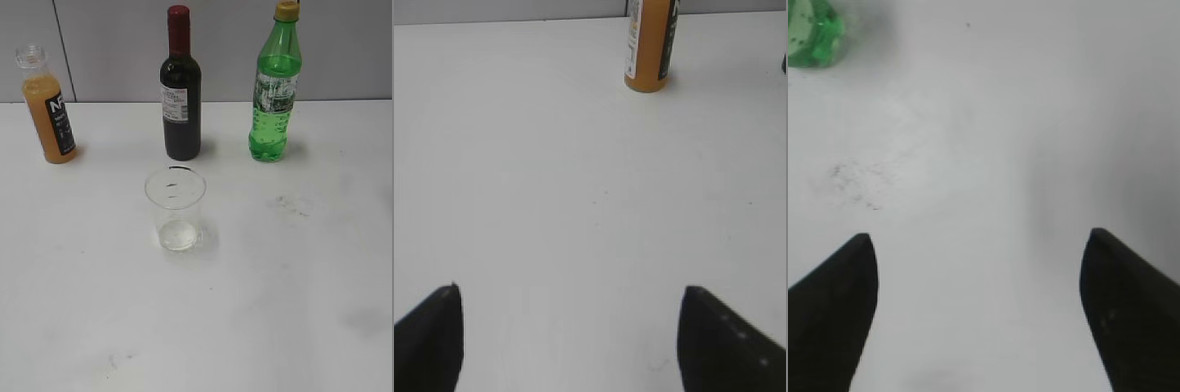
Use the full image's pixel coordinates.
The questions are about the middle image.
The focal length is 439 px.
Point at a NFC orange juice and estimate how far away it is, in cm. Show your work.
Position in the image: (652, 44)
Endpoints: (627, 44), (671, 46)
Size in pixels = sqrt((671 - 627)**2 + (46 - 44)**2) = 44 px
True size ~ 4.8 cm
Depth = focal length * true size / size in pixels = 439 * 4.8 / 44 = 47.9 cm
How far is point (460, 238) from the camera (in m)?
0.40
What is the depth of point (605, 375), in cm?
31.2
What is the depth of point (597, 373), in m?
0.31
